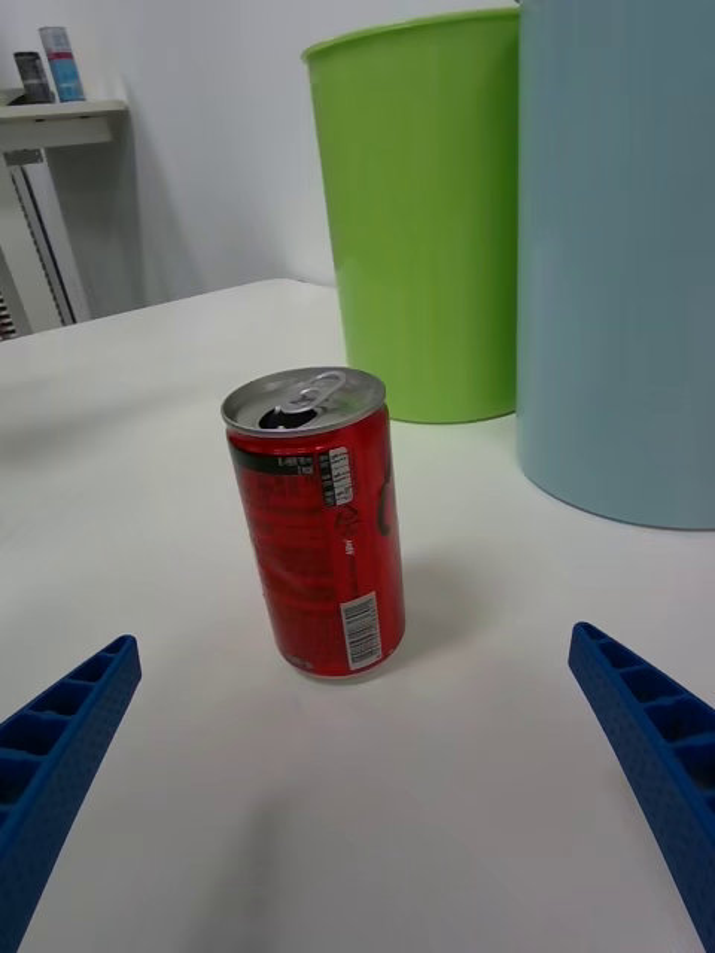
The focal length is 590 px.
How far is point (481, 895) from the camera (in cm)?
14.9
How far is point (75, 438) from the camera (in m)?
0.444
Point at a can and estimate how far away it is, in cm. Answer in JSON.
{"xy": [318, 523], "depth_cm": 17.7}
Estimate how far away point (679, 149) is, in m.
0.199
